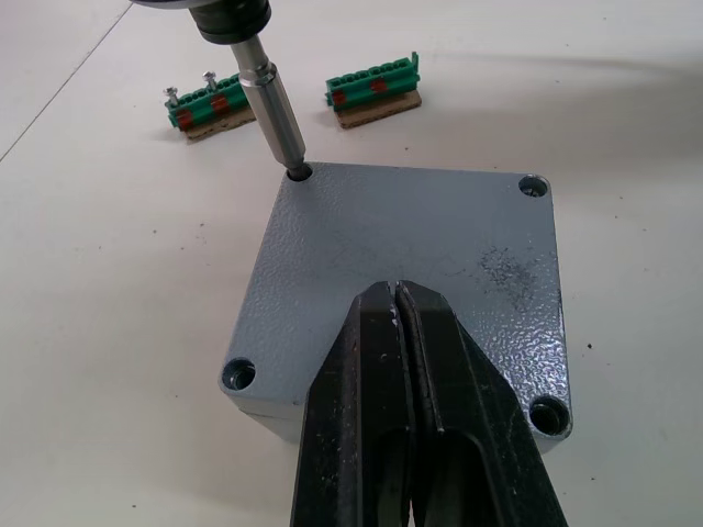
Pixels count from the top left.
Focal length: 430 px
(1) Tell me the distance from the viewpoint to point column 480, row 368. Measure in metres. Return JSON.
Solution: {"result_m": 0.07}
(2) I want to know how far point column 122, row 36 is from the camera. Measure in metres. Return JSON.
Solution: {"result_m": 0.30}
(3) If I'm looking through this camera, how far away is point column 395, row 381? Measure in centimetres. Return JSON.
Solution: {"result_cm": 6}
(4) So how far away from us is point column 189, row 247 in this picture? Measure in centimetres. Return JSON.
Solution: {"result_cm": 19}
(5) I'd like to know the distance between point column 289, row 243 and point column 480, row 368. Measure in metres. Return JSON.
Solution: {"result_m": 0.07}
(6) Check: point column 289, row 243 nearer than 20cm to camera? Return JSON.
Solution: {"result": true}
